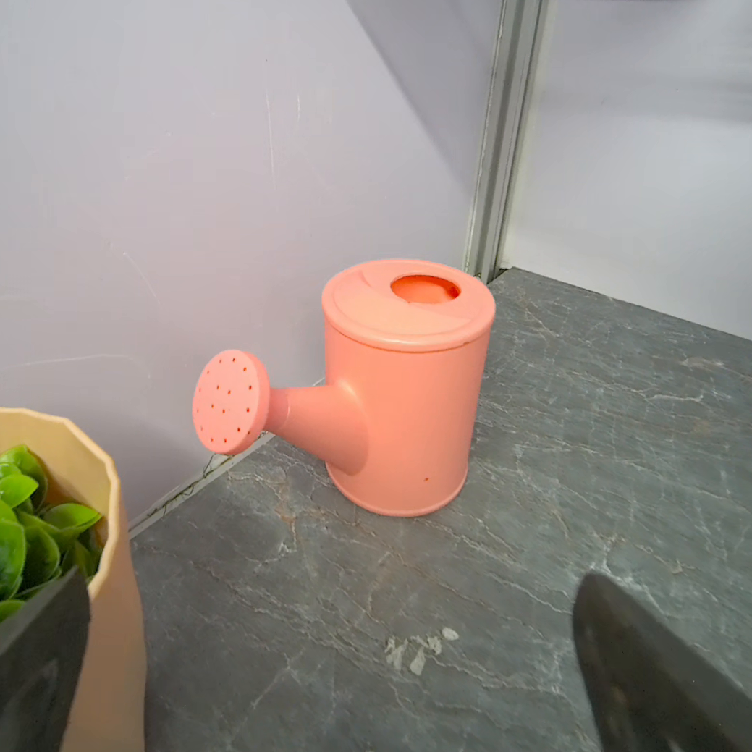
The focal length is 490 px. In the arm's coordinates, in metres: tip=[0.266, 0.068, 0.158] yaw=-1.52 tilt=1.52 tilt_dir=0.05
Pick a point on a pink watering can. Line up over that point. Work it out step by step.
Pink watering can: pixel (404, 392)
Where the gripper would land: below the picture
Error right in the picture ≈ 0.046 m
Error up in the picture ≈ 0.144 m
Picture right, in the arm's axes = (cos(yaw), sin(yaw)) = (cos(-1.52), sin(-1.52)) = (0.051, -0.999)
Picture up, in the arm's axes = (-sin(yaw), cos(yaw)) = (0.999, 0.051)
Move = error right · picture right + error up · picture up = 0.046 · (0.051, -0.999) + 0.144 · (0.999, 0.051) = (0.146, -0.039) m
New position = tip + move = (0.266, 0.068) + (0.146, -0.039) = (0.412, 0.029) m
Distance to move = √(0.146² + (-0.039)²) = 0.151 m
Already lined up (within 0.02 m)? 0.151 ≥ 0.02, so no
